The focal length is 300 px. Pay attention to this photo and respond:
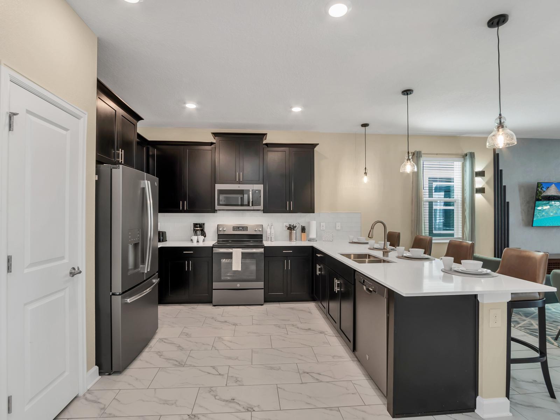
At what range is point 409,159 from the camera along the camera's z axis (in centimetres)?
363

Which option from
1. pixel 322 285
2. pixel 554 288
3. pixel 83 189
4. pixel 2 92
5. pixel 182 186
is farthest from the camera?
pixel 182 186

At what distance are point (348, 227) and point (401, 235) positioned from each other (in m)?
1.03

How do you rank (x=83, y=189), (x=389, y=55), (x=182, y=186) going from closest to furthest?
(x=83, y=189) < (x=389, y=55) < (x=182, y=186)

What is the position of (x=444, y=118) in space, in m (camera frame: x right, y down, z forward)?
(2.47, -1.37, 4.48)

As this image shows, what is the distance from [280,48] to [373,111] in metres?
2.10

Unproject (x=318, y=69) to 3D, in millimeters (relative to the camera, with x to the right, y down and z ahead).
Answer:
(381, -1393, 2969)

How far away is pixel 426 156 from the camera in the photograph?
5.51m

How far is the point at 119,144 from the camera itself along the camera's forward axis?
284cm

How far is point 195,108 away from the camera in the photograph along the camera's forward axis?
13.6ft

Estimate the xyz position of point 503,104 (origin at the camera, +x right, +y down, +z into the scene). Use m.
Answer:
(2.92, -1.37, 3.90)

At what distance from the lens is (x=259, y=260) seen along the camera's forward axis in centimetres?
452

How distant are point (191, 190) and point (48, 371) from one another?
3226 millimetres

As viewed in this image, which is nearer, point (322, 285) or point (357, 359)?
point (357, 359)

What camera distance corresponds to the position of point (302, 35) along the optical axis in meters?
2.38

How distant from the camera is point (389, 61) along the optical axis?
110 inches

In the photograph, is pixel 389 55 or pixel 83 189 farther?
pixel 389 55

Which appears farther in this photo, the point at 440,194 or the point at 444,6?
the point at 440,194

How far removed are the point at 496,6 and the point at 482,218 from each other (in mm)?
4472

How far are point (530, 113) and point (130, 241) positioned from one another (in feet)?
17.7

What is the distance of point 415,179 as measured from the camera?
541 centimetres

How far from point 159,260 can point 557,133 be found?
711cm

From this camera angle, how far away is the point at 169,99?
12.4 feet
